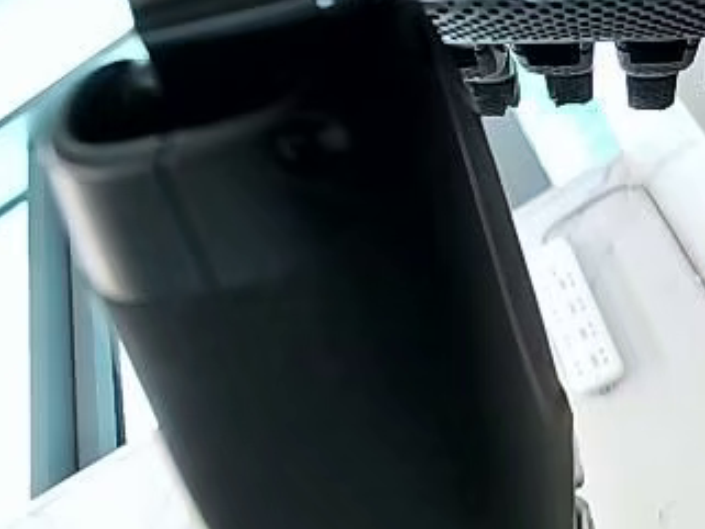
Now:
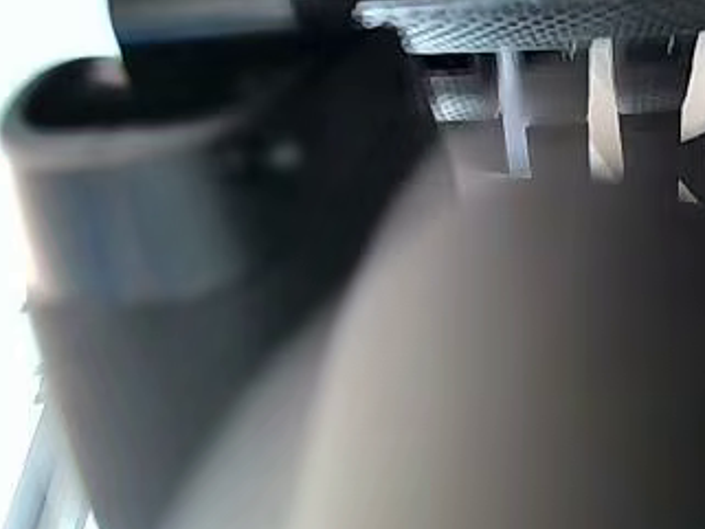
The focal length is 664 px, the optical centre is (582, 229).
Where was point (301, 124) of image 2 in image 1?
on the gripper
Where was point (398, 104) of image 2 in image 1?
on the gripper
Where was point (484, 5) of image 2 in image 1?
moved
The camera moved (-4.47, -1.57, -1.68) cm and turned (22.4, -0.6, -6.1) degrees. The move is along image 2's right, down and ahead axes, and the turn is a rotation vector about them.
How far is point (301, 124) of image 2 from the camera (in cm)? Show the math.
In image 1: it moves with the camera, so can't triangulate
Estimated depth ≈ 5.2 cm
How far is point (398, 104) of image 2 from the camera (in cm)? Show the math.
In image 1: it moves with the camera, so can't triangulate
Estimated depth ≈ 6.1 cm
